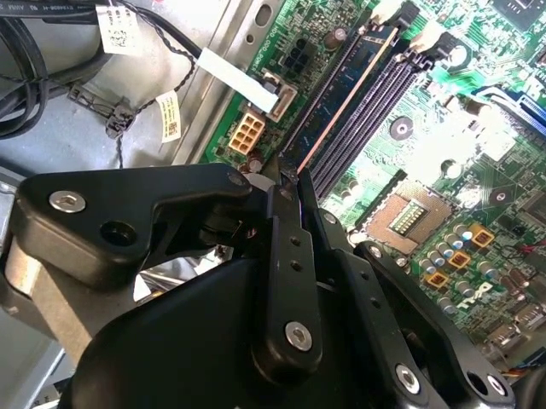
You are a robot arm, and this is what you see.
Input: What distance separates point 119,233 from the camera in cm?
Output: 7.4 centimetres.
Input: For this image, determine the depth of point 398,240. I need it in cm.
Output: 20.2 centimetres.
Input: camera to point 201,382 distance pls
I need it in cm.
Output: 5.6 centimetres.
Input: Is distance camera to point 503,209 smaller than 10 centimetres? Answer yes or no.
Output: No.
